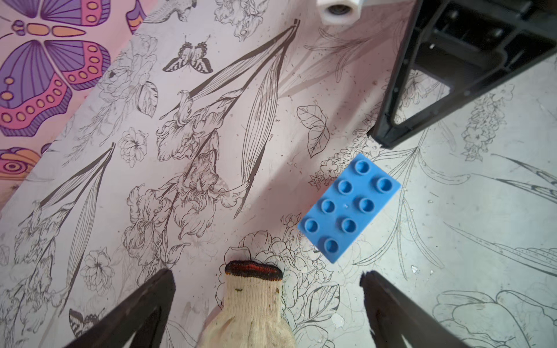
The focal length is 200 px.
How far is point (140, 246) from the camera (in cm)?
27.7
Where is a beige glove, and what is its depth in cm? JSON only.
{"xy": [248, 325], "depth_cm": 21.1}
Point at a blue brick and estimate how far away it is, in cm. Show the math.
Position in the image: (362, 190)
Opposite edges: (314, 245), (381, 169)
Size in pixels = sqrt((381 - 314)^2 + (245 - 169)^2) = 101 px
True size ≈ 6.3 cm
Distance = focal length * true size / size in pixels = 200 * 6.3 / 101 = 12.5 cm
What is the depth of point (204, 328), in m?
0.23
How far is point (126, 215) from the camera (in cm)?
29.2
